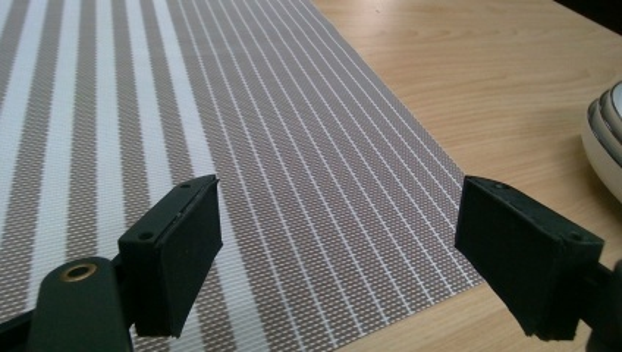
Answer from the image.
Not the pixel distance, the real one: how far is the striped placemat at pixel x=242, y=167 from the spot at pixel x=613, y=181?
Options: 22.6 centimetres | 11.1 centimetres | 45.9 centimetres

22.6 centimetres

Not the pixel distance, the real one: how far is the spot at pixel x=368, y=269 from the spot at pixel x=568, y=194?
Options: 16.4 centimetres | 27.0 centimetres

16.4 centimetres

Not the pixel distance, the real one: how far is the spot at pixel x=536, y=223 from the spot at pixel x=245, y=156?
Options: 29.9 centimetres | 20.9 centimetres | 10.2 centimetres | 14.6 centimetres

14.6 centimetres

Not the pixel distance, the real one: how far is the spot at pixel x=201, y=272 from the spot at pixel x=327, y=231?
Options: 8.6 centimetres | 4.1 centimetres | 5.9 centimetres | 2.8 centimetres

8.6 centimetres

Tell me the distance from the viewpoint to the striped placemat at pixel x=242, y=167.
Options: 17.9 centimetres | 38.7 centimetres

17.9 centimetres

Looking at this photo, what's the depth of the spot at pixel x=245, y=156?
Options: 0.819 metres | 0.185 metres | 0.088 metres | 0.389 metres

0.185 metres

